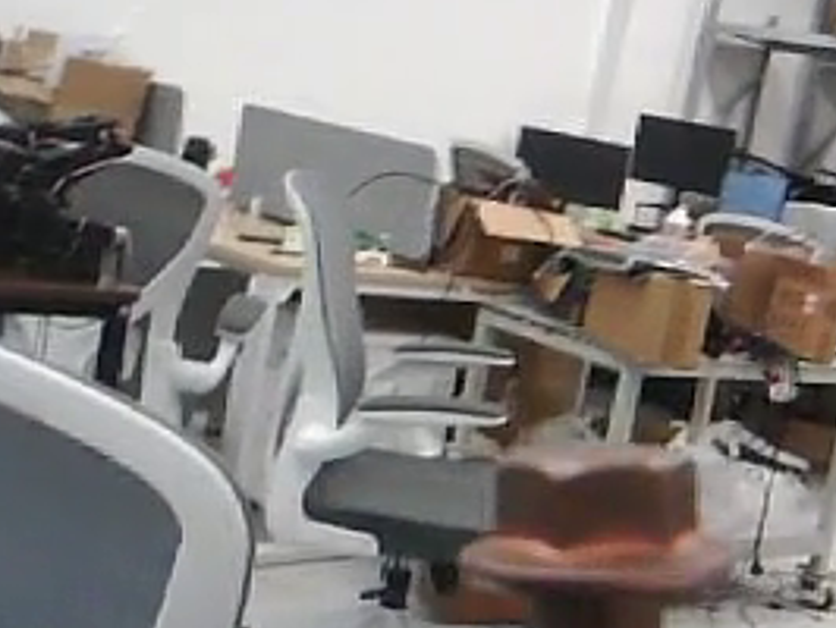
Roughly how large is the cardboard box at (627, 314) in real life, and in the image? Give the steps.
True size: about 28.0 cm
Edges: (585, 307), (706, 327)
Apparent size = sqrt((706 - 585)^2 + (327 - 307)^2) = 123 px
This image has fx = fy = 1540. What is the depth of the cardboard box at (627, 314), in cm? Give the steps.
Distance from the camera = focal length * true size / apparent size = 1540 * 28.0 / 123 = 350.6 cm
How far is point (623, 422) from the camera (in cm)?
353.6
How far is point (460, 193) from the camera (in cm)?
365.0
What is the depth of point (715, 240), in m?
3.967
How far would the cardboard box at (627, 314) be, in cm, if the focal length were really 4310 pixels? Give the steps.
Distance from the camera = focal length * true size / apparent size = 4310 * 28.0 / 123 = 981.1 cm
